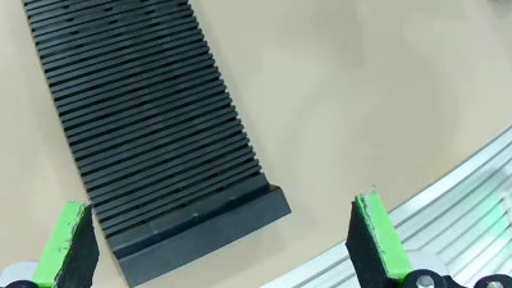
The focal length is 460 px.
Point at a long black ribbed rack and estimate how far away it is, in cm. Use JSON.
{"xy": [123, 48], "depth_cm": 47.8}
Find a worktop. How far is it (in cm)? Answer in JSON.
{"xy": [353, 23], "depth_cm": 62.3}
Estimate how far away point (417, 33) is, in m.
0.660
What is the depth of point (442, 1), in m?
0.706
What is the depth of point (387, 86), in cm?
60.7
